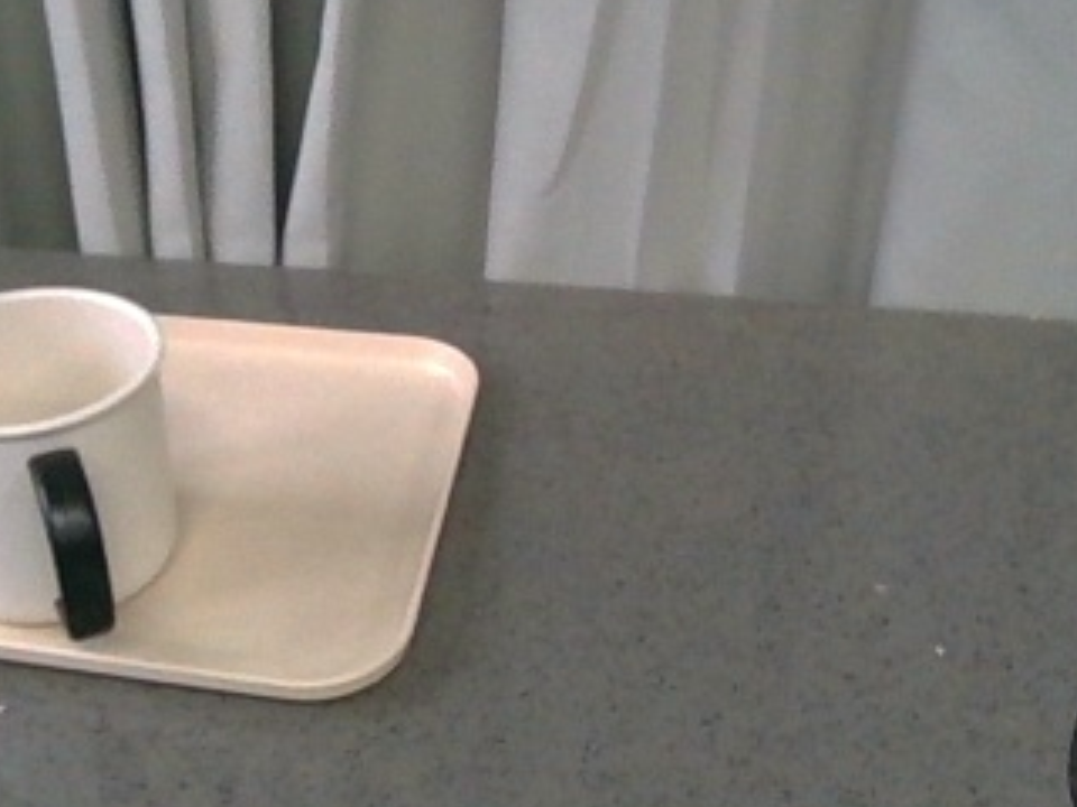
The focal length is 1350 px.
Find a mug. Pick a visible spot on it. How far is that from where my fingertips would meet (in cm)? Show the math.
Where the fingertips would meet: pixel (513, 716), depth ≈ 10.0 cm
Mug: pixel (58, 502), depth ≈ 40.7 cm
Forward = object depth - fingertip depth = 40.7 - 10.0 = 30.7 cm
Right of the fingertips ≈ -11.4 cm
Down from the fingertips ≈ 0.4 cm
Straight-line distance = √(forward² + right² + down²) = √(30.7² + (-11.4)² + 0.4²) = 32.8 cm
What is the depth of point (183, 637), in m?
0.46
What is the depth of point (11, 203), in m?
0.74
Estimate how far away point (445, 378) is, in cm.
59.9
